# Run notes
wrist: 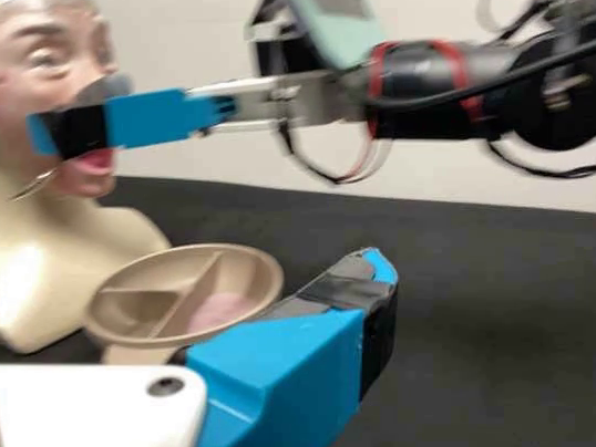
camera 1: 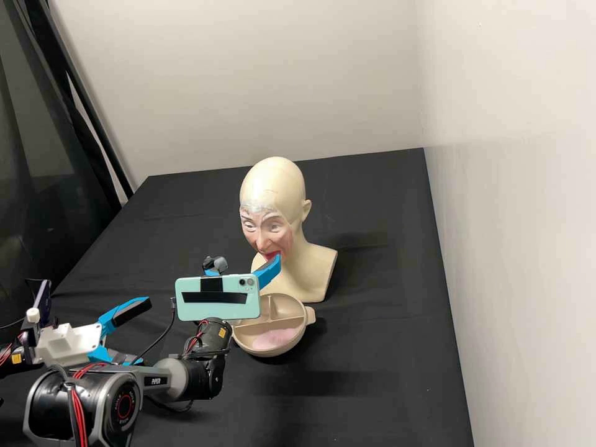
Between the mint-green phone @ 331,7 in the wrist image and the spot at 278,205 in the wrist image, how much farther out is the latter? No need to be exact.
442 mm.

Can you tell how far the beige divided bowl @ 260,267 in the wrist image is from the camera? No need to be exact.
478 mm.

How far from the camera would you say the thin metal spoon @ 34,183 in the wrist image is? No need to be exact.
436 mm.

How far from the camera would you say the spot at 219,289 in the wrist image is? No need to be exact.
496 mm.

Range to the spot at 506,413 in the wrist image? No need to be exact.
344 mm.

